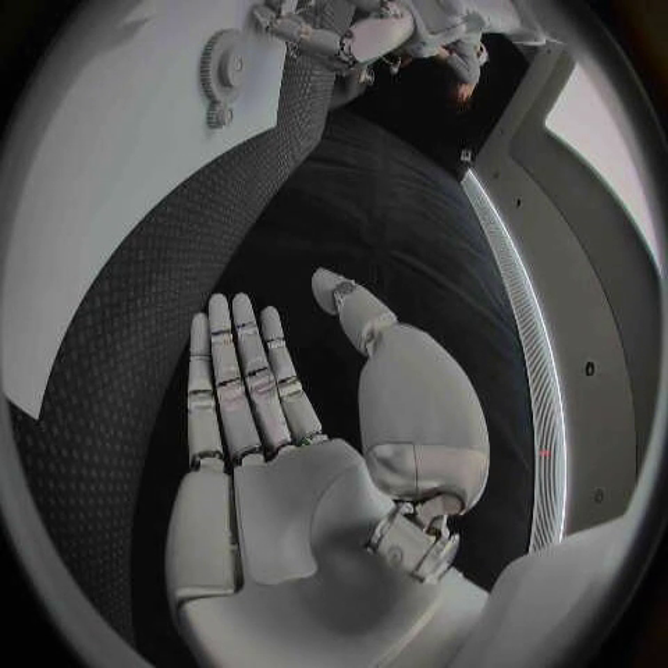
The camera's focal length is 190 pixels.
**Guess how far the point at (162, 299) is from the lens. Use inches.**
5.9 inches.

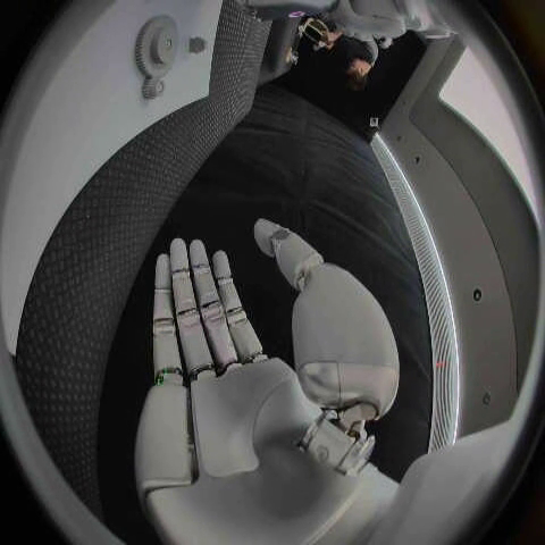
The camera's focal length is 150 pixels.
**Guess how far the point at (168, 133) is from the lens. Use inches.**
6.5 inches.

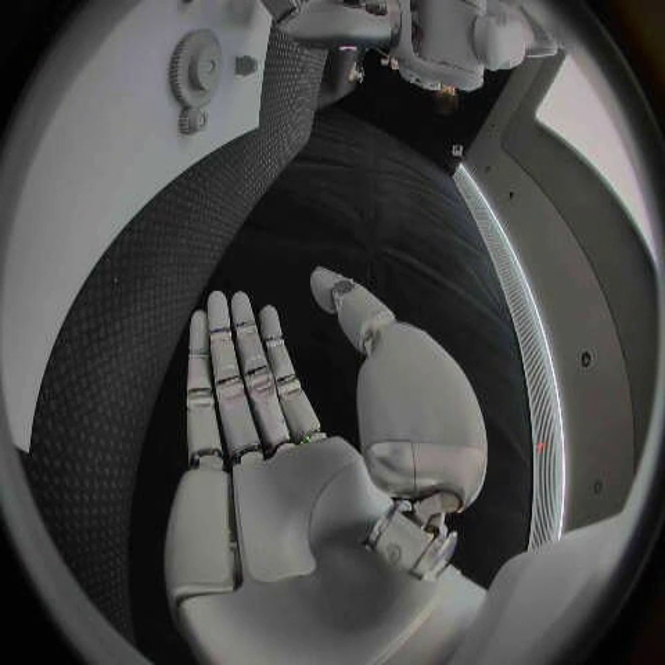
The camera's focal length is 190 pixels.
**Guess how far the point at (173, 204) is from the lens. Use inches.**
5.4 inches.

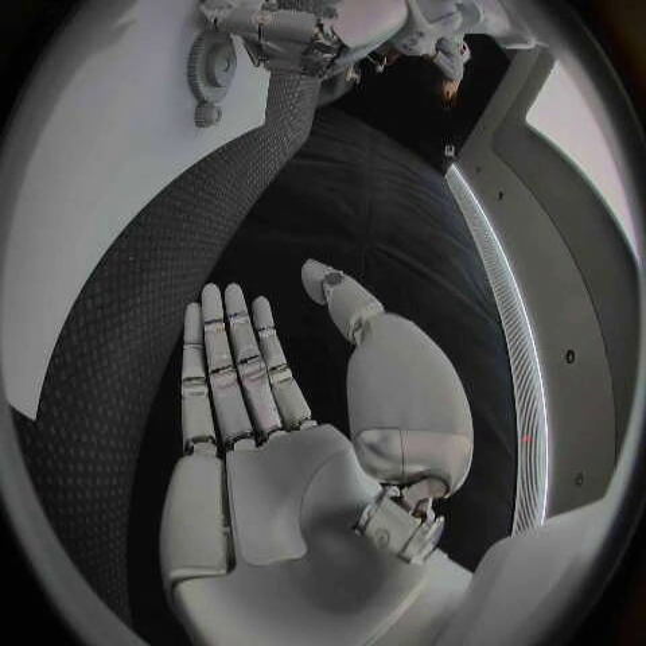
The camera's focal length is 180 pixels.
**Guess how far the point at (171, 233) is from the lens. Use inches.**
5.9 inches.

